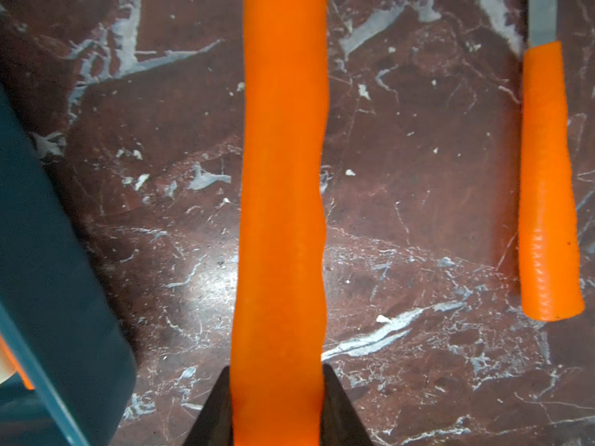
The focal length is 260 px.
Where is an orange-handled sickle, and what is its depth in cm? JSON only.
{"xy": [547, 236], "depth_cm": 14.6}
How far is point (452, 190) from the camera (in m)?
0.156
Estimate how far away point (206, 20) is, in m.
0.131
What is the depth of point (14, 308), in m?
0.103
